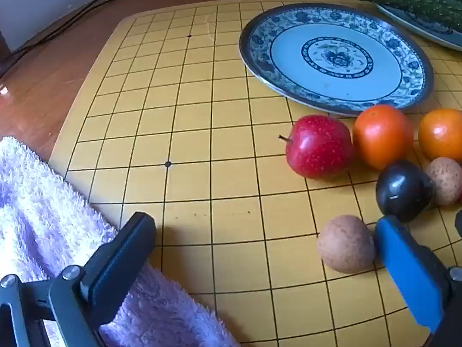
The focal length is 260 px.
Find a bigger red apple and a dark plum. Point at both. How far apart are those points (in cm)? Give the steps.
Bigger red apple: at (318, 145), depth ≈ 10.9 cm
Dark plum: at (404, 190), depth ≈ 9.9 cm
Difference across the image ≈ 4.1 cm
Depth difference = 10.9 - 9.9 = 1.0 cm
Distance = √(difference across the image² + depth difference²) = √(4.1² + 1.0²) = 4.2 cm
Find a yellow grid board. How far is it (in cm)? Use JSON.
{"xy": [197, 191], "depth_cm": 12.6}
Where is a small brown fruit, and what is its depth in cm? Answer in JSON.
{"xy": [346, 243], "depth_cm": 8.9}
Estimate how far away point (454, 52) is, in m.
0.219
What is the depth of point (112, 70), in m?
0.191
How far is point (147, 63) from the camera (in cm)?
19.4
